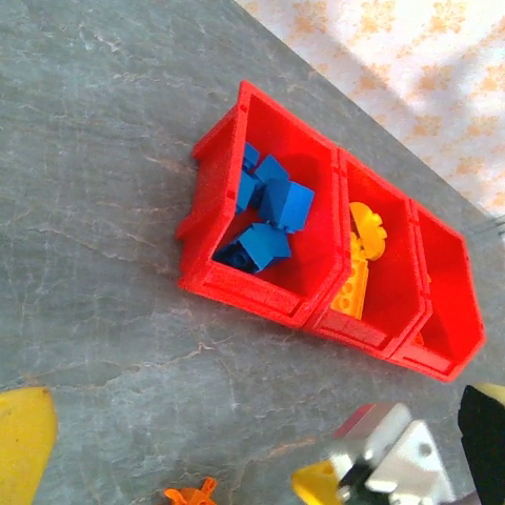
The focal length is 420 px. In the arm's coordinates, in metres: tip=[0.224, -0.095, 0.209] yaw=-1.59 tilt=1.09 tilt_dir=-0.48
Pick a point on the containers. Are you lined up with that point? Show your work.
Containers: pixel (244, 289)
Going straight down, the gripper lands at: (31, 439)
Offset right in the picture ~ 0.124 m
Offset up in the picture ~ 0.109 m
Picture right, in the arm's axes = (cos(yaw), sin(yaw)) = (cos(-1.59), sin(-1.59)) = (-0.019, -1.000)
Picture up, in the arm's axes = (-sin(yaw), cos(yaw)) = (1.000, -0.019)
Move = offset right * picture right + offset up * picture up = 0.124 * (-0.019, -1.000) + 0.109 * (1.000, -0.019) = (0.107, -0.126) m
Goal = tip + move = (0.224, -0.095) + (0.107, -0.126) = (0.331, -0.221) m
Length of the move = sqrt(0.107**2 + (-0.126)**2) = 0.165 m
Lined up (within 0.02 m)? 0.165 >= 0.02, so no
